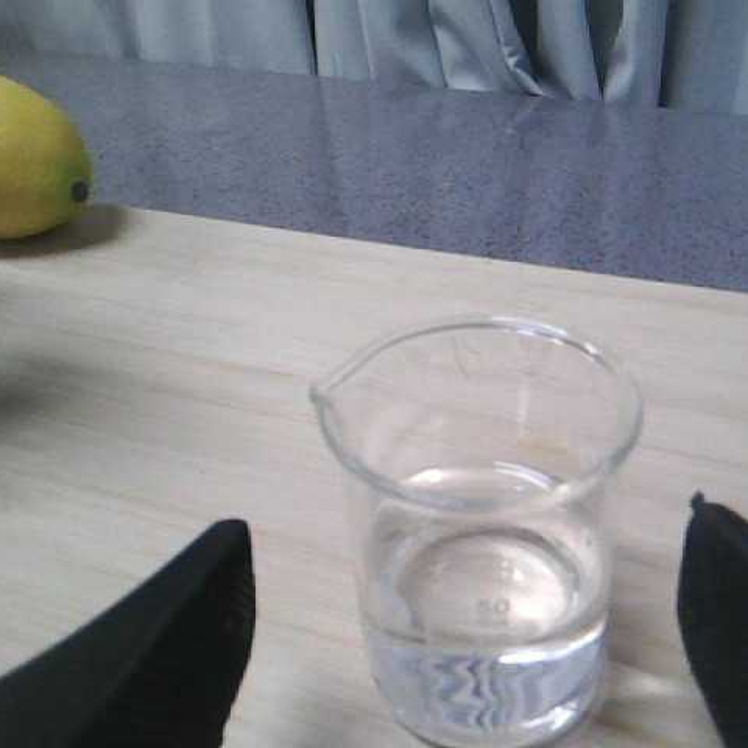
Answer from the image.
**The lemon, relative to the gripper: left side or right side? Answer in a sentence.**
The lateral correction needed for the lemon is to the left.

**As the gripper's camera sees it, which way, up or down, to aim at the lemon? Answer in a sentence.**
Judging by the wrist camera, the tool tip reaches alignment with the lemon by moving up.

